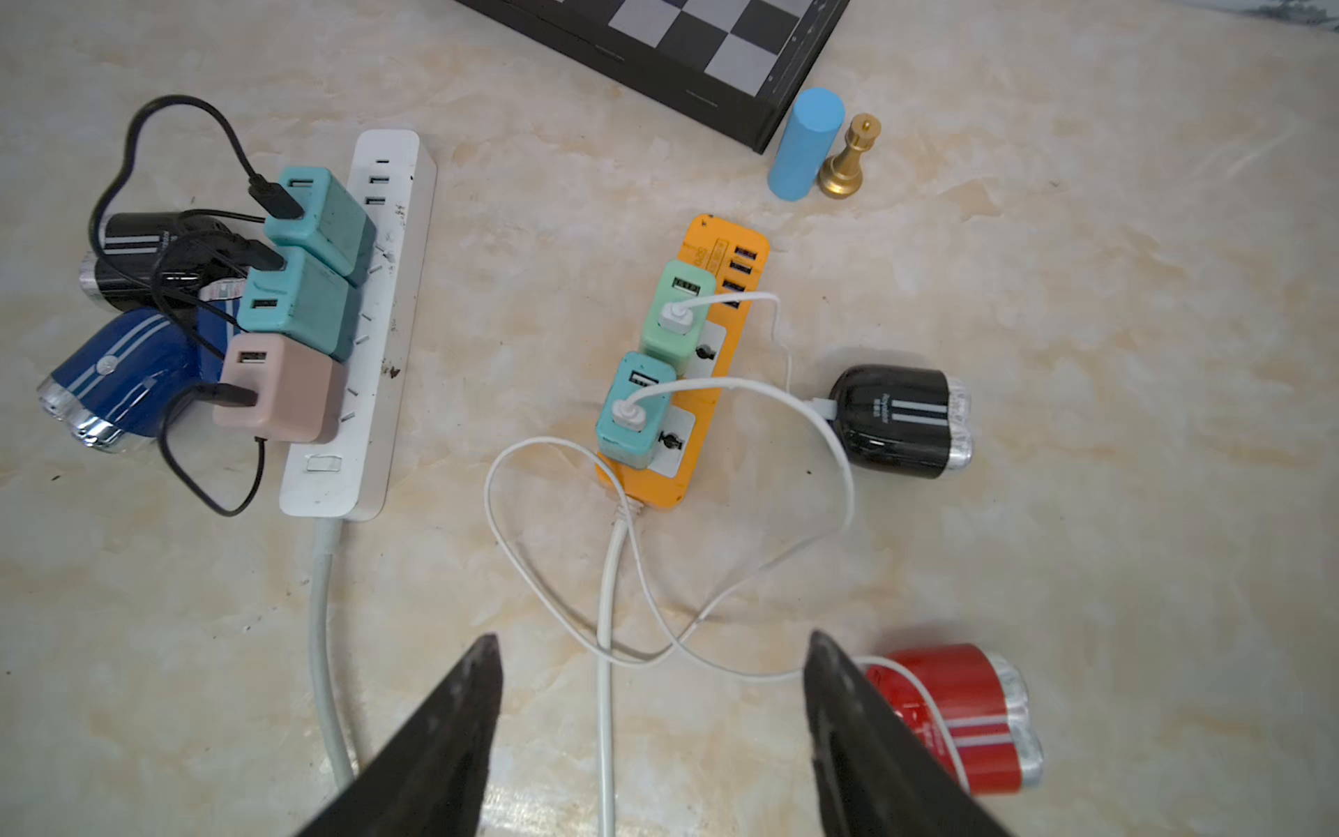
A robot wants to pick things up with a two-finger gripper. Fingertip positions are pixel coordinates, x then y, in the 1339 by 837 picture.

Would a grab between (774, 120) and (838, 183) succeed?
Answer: Yes

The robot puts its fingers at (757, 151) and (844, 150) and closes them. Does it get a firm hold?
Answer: Yes

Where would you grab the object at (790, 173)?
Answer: [[765, 116], [841, 193]]

